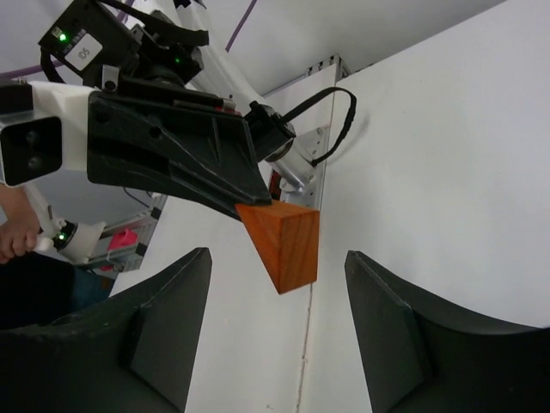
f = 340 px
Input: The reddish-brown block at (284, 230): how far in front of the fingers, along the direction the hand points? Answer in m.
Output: Looks like 0.023 meters.
